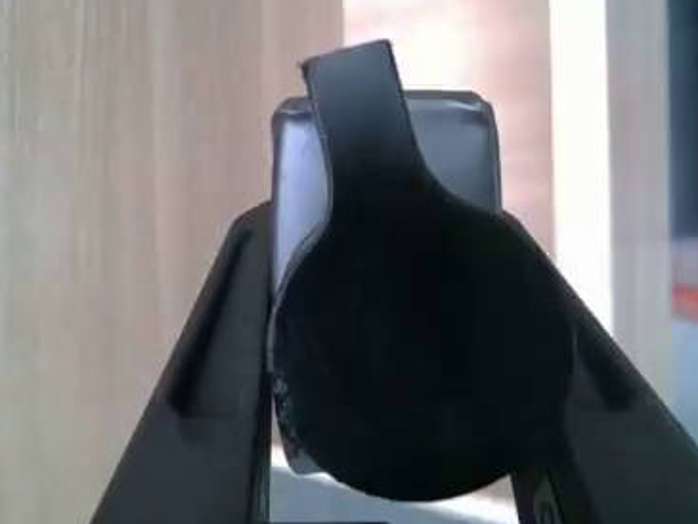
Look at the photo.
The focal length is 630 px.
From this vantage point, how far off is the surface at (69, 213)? 34.4cm
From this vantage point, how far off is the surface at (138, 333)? 38.2cm
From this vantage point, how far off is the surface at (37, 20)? 32.9cm
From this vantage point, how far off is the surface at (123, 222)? 37.4cm
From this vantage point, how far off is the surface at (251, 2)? 47.3cm
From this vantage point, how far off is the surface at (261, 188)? 47.7cm
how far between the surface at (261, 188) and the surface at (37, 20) 19.5cm
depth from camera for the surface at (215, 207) 43.6cm
